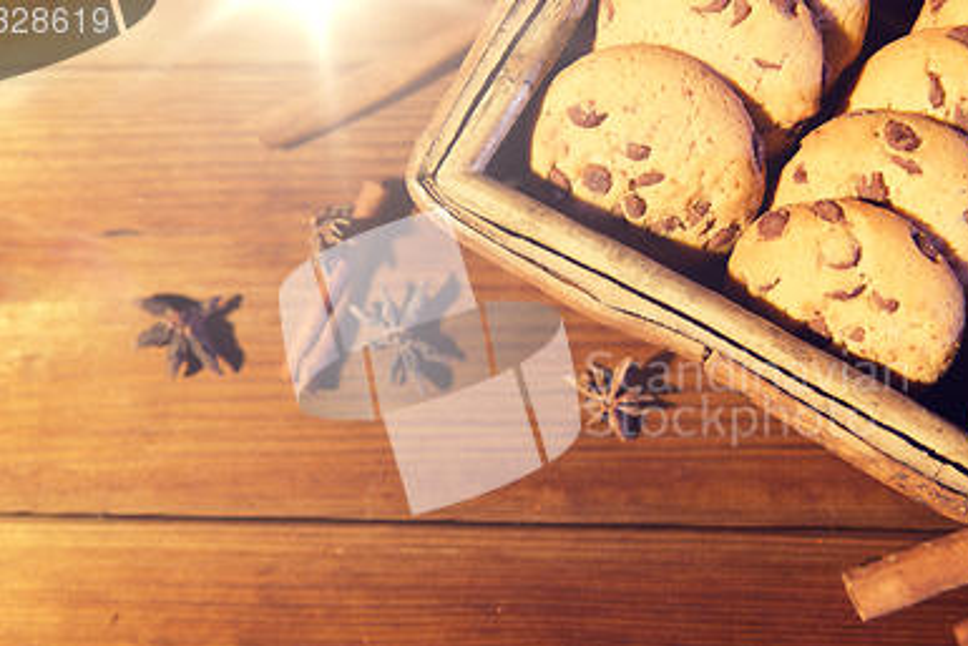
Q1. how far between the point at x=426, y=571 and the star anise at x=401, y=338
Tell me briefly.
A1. Best guess: 0.066 metres.

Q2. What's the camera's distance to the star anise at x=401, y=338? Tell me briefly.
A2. 0.211 metres or so.

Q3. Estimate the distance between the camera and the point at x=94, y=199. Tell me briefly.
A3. It's about 0.228 metres away.

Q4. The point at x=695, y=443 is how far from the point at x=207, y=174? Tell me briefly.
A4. It comes to 0.163 metres.

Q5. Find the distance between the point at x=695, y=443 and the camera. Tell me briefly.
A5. Maybe 0.217 metres.

